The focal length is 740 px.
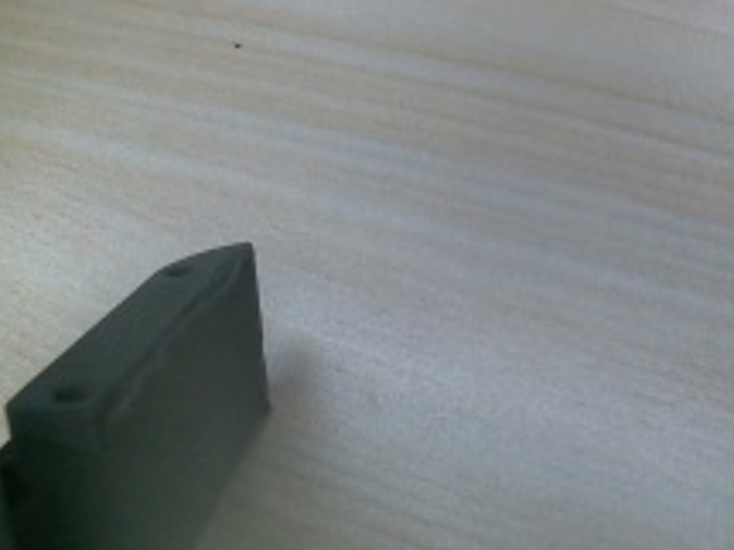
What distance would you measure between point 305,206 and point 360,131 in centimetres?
1.7

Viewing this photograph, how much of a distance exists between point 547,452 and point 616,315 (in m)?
0.023

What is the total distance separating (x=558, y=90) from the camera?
127 mm

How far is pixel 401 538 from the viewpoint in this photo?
3.88 inches

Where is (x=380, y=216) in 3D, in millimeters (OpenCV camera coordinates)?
(3, -9, 121)

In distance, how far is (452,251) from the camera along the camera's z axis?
0.380ft

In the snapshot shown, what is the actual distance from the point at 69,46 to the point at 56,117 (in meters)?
0.017

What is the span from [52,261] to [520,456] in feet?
0.258

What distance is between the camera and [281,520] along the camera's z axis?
0.335 ft

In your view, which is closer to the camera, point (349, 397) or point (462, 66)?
point (349, 397)

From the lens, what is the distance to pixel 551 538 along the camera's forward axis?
0.313 feet

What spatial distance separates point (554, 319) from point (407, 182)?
3.4 centimetres

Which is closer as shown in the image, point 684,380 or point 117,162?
point 684,380

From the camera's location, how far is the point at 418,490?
3.97 inches

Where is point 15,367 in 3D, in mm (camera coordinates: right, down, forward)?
(-50, 13, 118)

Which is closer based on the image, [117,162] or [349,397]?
[349,397]

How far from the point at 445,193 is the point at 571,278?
2.5 centimetres

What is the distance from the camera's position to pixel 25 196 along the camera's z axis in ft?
0.433

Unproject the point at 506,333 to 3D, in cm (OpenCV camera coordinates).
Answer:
(2.1, 0.9, 10.9)

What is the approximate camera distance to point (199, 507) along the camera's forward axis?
0.078 m

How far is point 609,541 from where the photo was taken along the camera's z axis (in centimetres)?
9.4
